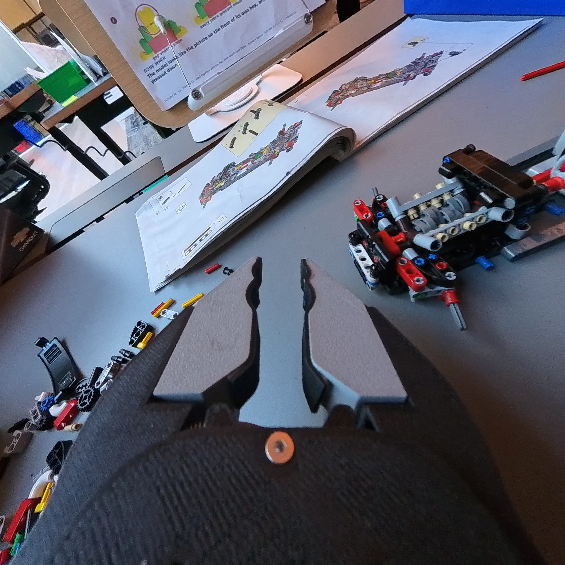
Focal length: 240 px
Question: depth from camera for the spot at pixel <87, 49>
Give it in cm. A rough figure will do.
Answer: About 111 centimetres.

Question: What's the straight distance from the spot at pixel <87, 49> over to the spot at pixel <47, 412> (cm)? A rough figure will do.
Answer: About 166 centimetres.

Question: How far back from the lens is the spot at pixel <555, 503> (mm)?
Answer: About 98 millimetres.

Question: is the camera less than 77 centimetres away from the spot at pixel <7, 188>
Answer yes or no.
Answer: No.

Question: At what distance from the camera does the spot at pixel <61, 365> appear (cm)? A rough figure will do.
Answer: About 24 centimetres.

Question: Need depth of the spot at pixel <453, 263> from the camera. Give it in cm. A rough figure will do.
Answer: About 15 centimetres.

